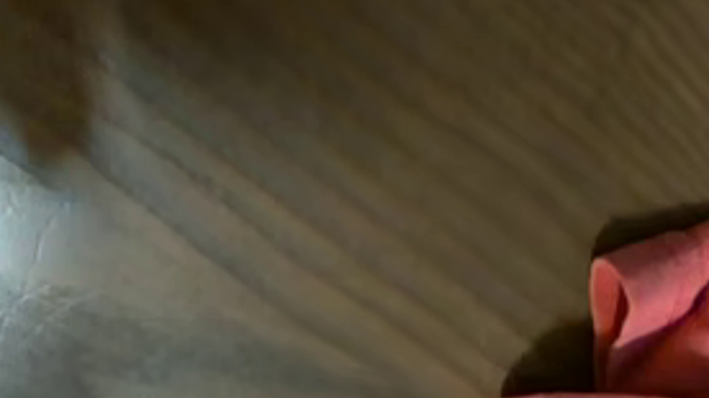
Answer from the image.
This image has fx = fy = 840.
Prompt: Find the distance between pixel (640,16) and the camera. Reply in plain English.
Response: The range from the camera to pixel (640,16) is 15.2 centimetres.

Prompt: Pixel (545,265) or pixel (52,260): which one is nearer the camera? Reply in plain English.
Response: When pixel (545,265) and pixel (52,260) are compared by distance to the camera, the closer is pixel (52,260).

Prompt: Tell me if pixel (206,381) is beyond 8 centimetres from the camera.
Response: yes

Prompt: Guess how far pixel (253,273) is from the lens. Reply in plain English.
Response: The distance between the lens and pixel (253,273) is 15.5 centimetres.

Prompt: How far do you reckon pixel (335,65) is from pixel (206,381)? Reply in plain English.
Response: Going straight from pixel (335,65) to pixel (206,381) covers 6.8 centimetres.

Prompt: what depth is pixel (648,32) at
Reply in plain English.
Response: The camera is separated from pixel (648,32) by 15.3 centimetres.

